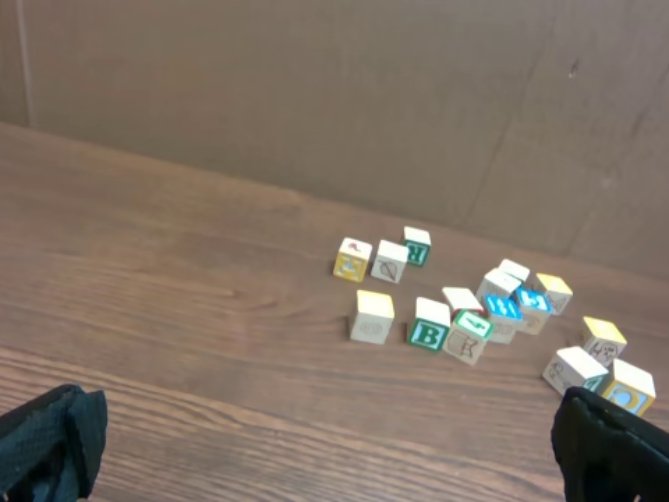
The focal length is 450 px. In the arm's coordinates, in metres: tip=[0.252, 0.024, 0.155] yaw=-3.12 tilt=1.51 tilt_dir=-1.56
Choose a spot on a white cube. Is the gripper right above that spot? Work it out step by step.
White cube: at (576, 370)
Going straight down, the gripper lands: below the picture
Error right in the picture: about 0.246 m
Error up in the picture: about 0.200 m
Picture right, in the arm's axes = (cos(yaw), sin(yaw)) = (cos(-3.12), sin(-3.12)) = (-1.000, -0.022)
Picture up, in the arm's axes = (-sin(yaw), cos(yaw)) = (0.022, -1.000)
Move = error right * picture right + error up * picture up = 0.246 * (-1.000, -0.022) + 0.200 * (0.022, -1.000) = (-0.242, -0.205) m
New position = tip + move = (0.252, 0.024) + (-0.242, -0.205) = (0.010, -0.181) m
Length of the move = sqrt((-0.242)^2 + (-0.205)^2) = 0.317 m
Lined up (within 0.02 m)? 0.317 >= 0.02, so no
